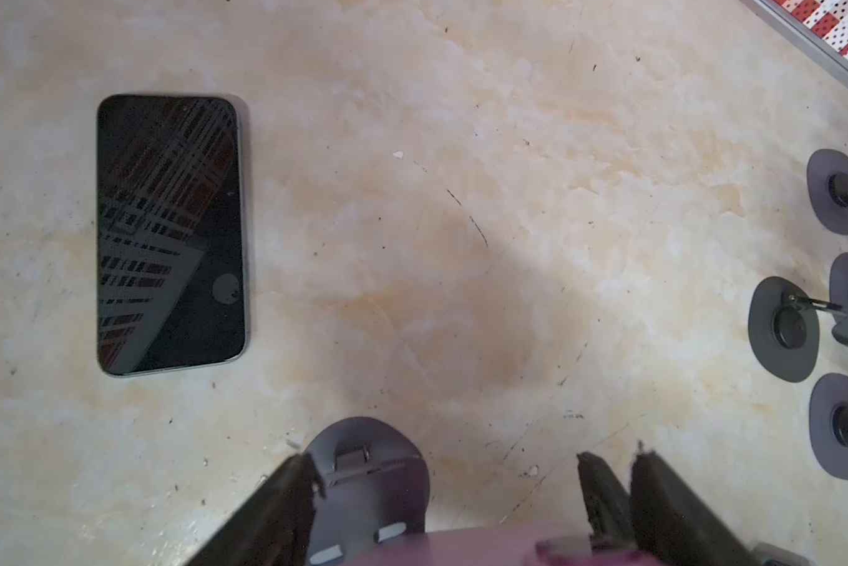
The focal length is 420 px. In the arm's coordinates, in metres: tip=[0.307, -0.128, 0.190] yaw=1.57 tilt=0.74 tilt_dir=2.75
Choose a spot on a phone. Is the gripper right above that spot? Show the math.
Phone: at (169, 170)
Where the gripper would land: (372, 388)
Offset right in the picture ≈ -0.120 m
Offset up in the picture ≈ 0.118 m
Picture right, in the arm's axes = (cos(yaw), sin(yaw)) = (cos(1.57), sin(1.57)) = (0.001, 1.000)
Picture up, in the arm's axes = (-sin(yaw), cos(yaw)) = (-1.000, 0.001)
Move = offset right * picture right + offset up * picture up = -0.120 * (0.001, 1.000) + 0.118 * (-1.000, 0.001) = (-0.118, -0.120) m
New position = tip + move = (0.307, -0.128) + (-0.118, -0.120) = (0.189, -0.248) m
Length of the move = sqrt((-0.118)^2 + (-0.120)^2) = 0.168 m
Lined up (within 0.02 m)? 0.168 >= 0.02, so no
